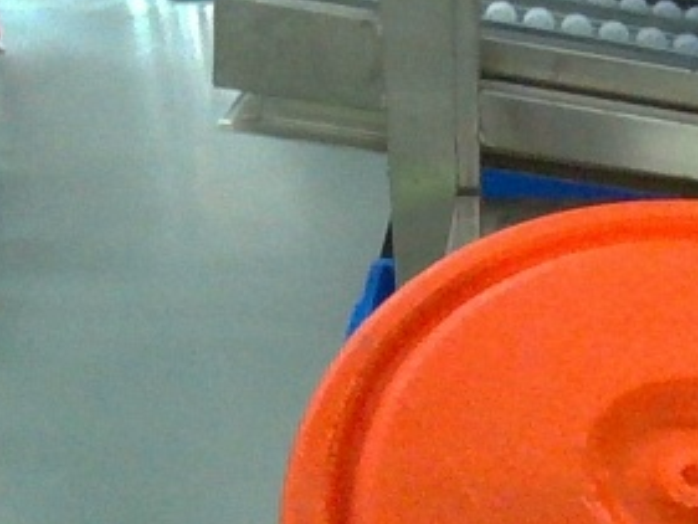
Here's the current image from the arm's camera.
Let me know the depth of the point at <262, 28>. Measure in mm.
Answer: 759 millimetres
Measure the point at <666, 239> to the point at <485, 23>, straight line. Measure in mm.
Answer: 912 millimetres
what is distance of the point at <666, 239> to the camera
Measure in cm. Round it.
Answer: 7 centimetres
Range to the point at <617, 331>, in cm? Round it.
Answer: 6 centimetres
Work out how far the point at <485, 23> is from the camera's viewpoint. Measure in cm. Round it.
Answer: 95 centimetres
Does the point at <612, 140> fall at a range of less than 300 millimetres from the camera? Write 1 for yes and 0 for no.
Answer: 0
